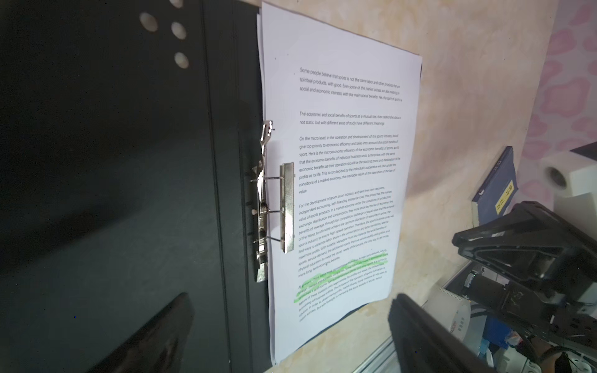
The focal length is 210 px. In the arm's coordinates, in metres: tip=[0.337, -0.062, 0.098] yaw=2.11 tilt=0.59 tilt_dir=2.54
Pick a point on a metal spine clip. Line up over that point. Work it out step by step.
Metal spine clip: at (286, 207)
Spot straight below the gripper: (230, 229)
Error right in the image ≈ 0.039 m
Error up in the image ≈ 0.018 m
Image right, in the arm's axes = (cos(yaw), sin(yaw)) = (cos(2.11), sin(2.11)) = (-0.513, 0.858)
Image up, in the arm's axes = (-sin(yaw), cos(yaw)) = (-0.858, -0.513)
Move = error right * image right + error up * image up = 0.039 * (-0.513, 0.858) + 0.018 * (-0.858, -0.513) = (-0.035, 0.024) m
New position = tip + move = (0.337, -0.062) + (-0.035, 0.024) = (0.302, -0.038) m
Length of the move = sqrt((-0.035)^2 + 0.024^2) = 0.042 m
Lined up before the move (within 0.02 m)? 0.042 >= 0.02, so no
